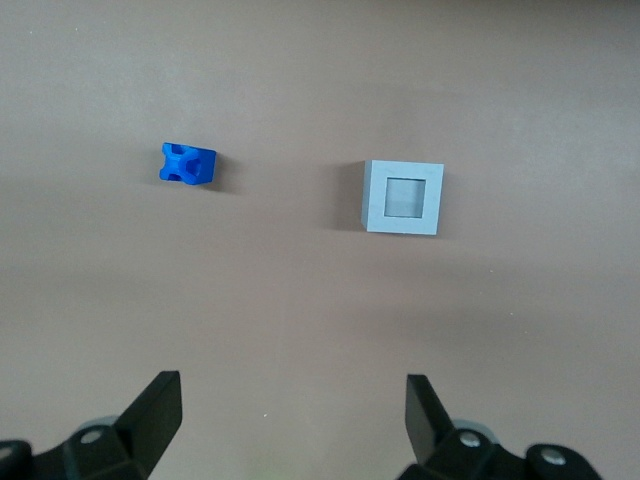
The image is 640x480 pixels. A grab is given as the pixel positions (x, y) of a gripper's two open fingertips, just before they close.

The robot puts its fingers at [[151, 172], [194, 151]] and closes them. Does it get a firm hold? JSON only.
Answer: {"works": false, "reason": "finger_hits_object"}

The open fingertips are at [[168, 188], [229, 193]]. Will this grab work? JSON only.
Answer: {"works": false, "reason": "slips"}

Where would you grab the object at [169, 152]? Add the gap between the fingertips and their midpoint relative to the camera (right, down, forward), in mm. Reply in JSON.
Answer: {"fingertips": [[181, 188], [188, 139]], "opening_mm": 63, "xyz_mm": [-179, -98, 492]}

